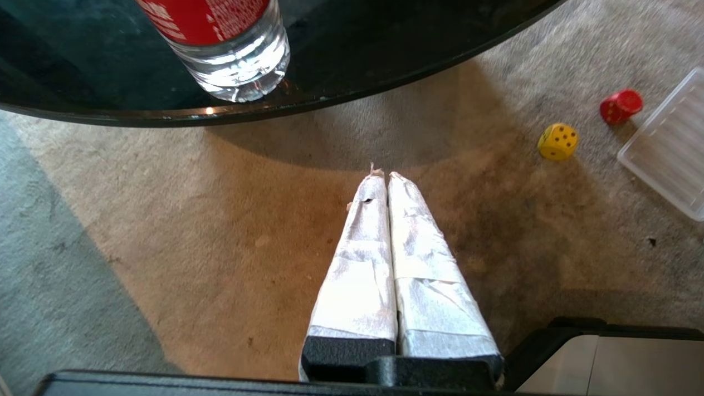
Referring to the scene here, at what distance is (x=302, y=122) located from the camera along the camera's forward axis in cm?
74.0

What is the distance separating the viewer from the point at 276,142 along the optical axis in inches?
28.68

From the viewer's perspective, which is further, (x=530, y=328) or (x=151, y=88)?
(x=530, y=328)

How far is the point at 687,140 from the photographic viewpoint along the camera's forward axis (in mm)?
709

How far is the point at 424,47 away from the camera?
259 millimetres

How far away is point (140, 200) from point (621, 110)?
94.1cm

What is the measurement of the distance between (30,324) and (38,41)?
2.047 ft

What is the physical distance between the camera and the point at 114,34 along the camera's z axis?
26.5cm

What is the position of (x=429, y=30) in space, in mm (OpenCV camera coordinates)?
(56, -121, 263)

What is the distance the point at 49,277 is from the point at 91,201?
15.6 cm

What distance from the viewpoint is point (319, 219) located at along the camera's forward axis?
685mm

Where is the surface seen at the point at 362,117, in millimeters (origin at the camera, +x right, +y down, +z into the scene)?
(21, -163, 740)

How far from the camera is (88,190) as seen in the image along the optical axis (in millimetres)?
712

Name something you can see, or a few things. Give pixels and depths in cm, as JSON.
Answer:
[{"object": "yellow die", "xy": [558, 141], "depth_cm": 66.3}]

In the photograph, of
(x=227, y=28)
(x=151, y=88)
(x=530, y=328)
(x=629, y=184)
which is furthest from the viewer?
(x=629, y=184)

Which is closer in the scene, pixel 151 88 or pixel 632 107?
pixel 151 88

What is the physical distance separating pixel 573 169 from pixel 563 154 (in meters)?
0.057

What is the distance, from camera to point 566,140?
0.660m
